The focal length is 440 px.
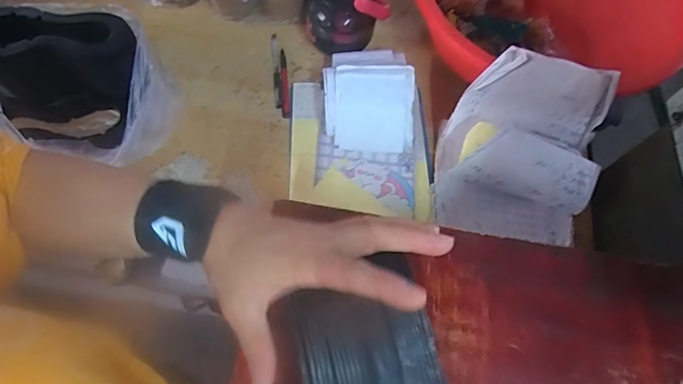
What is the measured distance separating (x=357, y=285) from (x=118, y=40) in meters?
0.52

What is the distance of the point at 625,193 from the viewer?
2.128 ft

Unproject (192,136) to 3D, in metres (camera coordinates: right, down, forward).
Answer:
(-0.227, -0.085, 0.654)

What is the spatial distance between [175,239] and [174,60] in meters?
0.54

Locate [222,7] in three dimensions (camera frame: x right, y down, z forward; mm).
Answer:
(-201, -310, 729)

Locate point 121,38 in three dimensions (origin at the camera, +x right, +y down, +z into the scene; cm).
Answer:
(-29.5, -20.7, 57.2)

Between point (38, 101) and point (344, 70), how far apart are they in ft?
1.51

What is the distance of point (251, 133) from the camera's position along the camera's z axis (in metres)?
0.68

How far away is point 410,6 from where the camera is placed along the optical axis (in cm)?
81.6

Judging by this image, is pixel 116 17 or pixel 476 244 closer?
pixel 476 244

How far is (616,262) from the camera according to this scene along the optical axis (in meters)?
0.40

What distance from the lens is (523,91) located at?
587 mm

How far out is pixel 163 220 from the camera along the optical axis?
0.894ft

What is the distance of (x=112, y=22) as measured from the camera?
581mm

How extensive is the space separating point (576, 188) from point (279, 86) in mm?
453

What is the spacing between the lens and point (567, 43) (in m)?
0.87

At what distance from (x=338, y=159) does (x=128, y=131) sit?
11.34 inches

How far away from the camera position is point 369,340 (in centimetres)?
24.2

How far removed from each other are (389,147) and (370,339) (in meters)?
0.44

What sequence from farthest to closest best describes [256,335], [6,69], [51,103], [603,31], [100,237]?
[603,31] → [51,103] → [6,69] → [100,237] → [256,335]

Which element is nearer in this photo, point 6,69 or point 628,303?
point 628,303

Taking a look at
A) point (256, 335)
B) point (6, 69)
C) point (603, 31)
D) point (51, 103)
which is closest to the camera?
point (256, 335)

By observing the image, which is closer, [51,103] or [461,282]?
[461,282]
